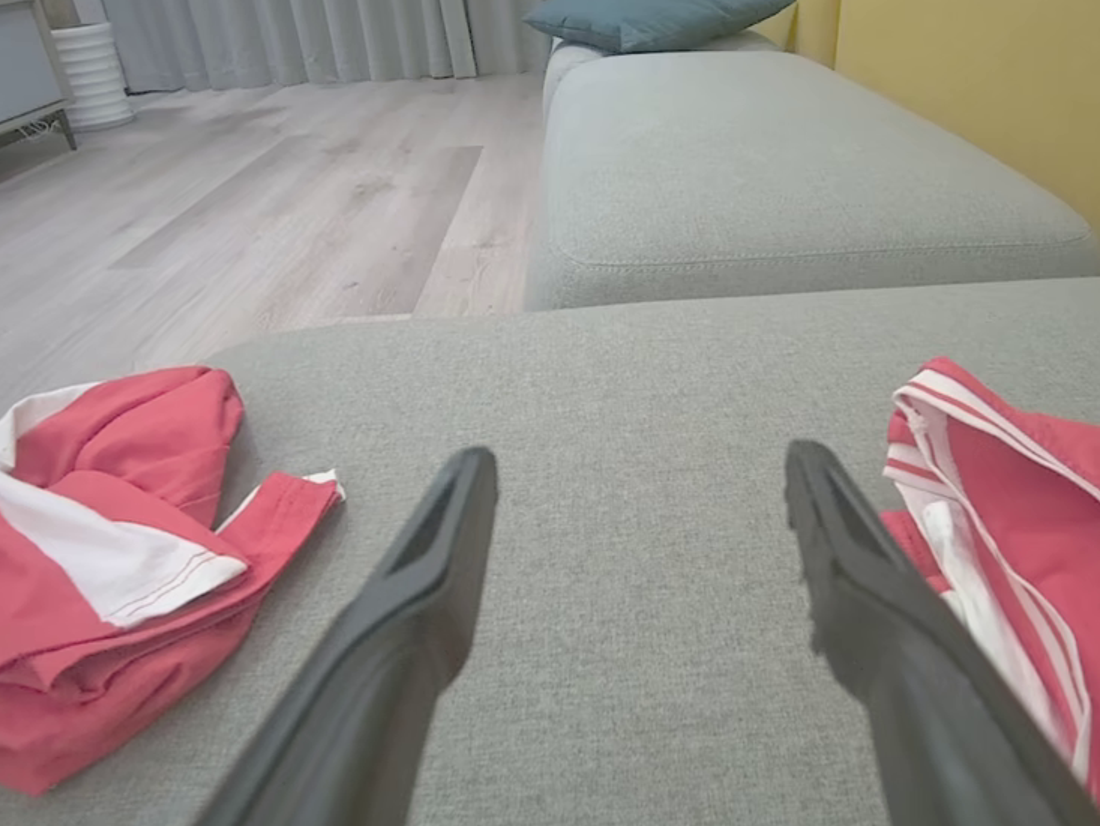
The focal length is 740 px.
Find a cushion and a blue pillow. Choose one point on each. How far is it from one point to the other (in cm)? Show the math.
Cushion: pixel (647, 778), depth ≈ 21.9 cm
Blue pillow: pixel (668, 8), depth ≈ 161.1 cm
Gap across the image ≈ 99.0 cm
Depth gap = 161.1 - 21.9 = 139.2 cm
Straight-line distance = sqrt(gap across the image^2 + depth gap^2) = sqrt(99.0^2 + 139.2^2) = 170.8 cm
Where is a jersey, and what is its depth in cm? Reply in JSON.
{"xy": [68, 608], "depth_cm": 24.2}
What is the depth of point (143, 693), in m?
0.226
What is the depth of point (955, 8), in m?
1.047
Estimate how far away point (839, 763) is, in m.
0.220
